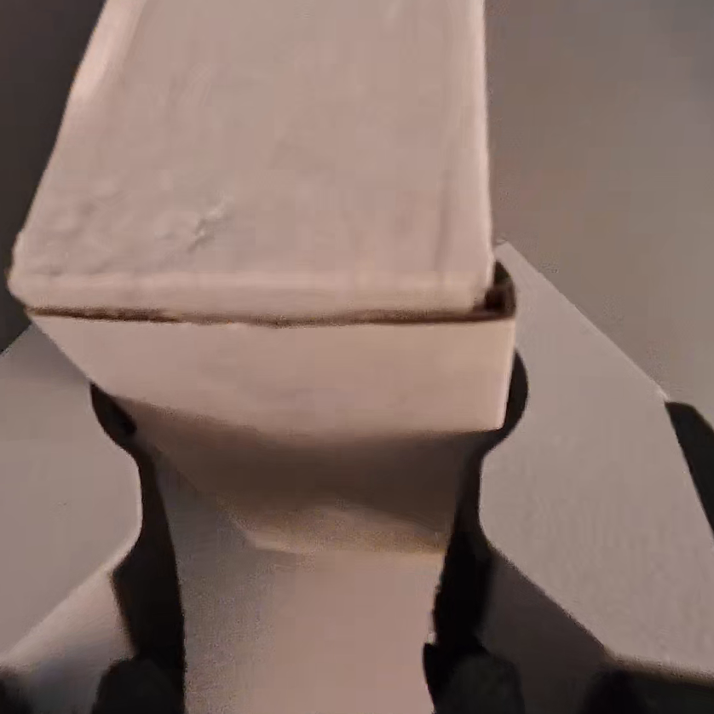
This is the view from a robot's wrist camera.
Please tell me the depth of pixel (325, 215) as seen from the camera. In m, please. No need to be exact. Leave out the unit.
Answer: 0.07
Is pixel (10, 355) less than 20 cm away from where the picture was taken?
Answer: yes
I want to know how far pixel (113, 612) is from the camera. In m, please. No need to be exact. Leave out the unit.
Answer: 0.07
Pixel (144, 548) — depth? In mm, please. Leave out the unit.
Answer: 73
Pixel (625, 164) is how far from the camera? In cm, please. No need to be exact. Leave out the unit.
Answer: 29
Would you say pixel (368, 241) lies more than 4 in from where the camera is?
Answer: no
